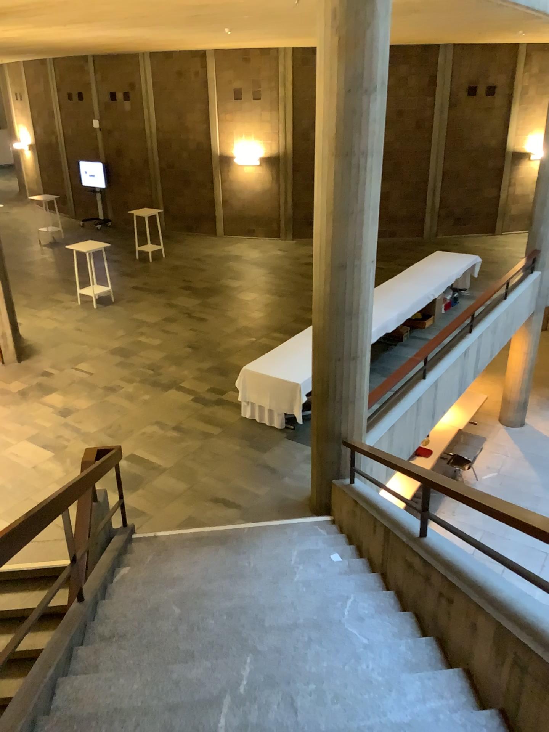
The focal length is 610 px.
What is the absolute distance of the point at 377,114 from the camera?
15.1 feet

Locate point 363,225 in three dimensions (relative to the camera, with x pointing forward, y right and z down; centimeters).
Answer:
(475, 70, -103)

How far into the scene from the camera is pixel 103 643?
332cm

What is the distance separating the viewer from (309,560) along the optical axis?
15.0 feet

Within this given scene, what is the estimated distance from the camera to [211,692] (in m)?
2.76

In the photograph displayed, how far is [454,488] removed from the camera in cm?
288

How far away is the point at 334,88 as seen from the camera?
14.7ft

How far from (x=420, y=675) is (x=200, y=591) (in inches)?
66.7

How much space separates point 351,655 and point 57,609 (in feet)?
5.49

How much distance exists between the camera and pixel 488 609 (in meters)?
2.59

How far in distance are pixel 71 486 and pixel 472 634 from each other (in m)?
2.15

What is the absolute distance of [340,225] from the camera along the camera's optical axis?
4.79m

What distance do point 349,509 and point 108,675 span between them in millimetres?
2370

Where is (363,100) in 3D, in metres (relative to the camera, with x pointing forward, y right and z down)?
(4.50, 0.66, -1.91)

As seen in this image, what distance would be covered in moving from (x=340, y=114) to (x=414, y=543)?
3059mm

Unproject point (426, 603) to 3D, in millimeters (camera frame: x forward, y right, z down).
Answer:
(3297, 826, 1327)

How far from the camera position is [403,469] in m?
3.42
